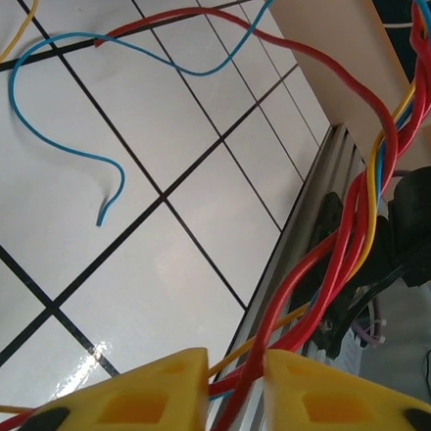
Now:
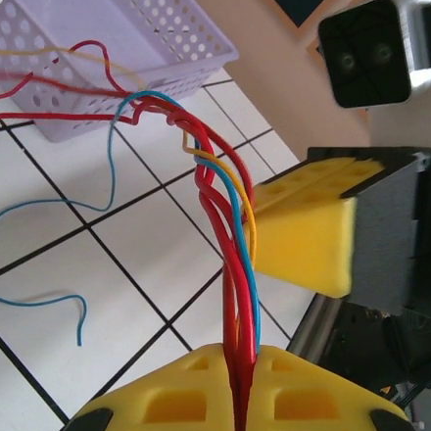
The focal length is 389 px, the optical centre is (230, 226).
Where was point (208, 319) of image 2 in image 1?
[203, 194]
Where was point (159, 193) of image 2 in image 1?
[145, 30]
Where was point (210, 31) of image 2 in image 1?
out of view
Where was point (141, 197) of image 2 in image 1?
[124, 28]
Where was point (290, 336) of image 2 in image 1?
[280, 225]
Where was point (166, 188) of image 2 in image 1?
[153, 26]
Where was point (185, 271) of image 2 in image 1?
[178, 134]
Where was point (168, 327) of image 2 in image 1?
[162, 197]
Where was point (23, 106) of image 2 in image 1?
out of view
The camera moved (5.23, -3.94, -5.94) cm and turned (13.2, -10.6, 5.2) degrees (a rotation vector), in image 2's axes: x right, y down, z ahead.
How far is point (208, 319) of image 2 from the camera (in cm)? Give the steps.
Match in image 1: (203, 194)
Lens distortion: small
Corrected for the turn = (203, 194) rotated by (-13.2, 10.6, -5.2) degrees = (277, 284)
Shift in x = 277 − 208 = 69 px
Pixels from centre = 277 − 230 = 47 px
Depth = (focal length × move right − pixels from centre × move ahead) / shift = (389 × 5.23 − 47 × (-5.94)) / 69 = (2034.47 − (-279.18)) / 69 = 2313.65 / 69 = 33.5 cm
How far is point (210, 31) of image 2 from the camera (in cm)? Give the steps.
Match in image 1: out of view, so can't triangulate
Estimated depth ≈ 46.2 cm
